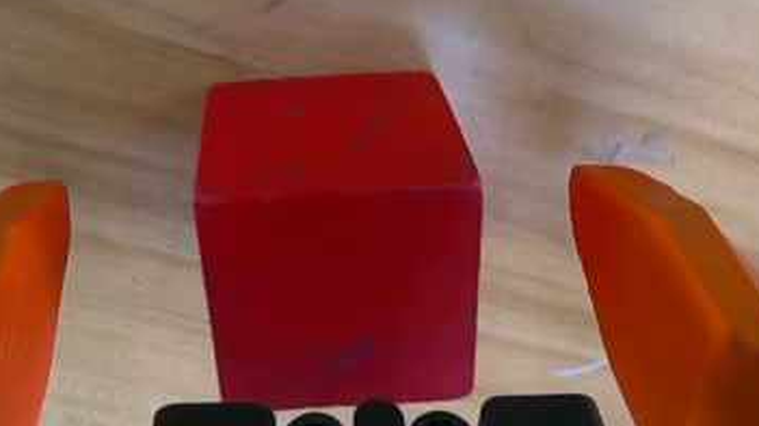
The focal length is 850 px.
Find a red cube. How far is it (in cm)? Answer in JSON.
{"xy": [340, 232], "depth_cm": 11.4}
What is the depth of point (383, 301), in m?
0.119
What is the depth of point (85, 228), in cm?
16.6
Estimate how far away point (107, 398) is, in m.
0.187
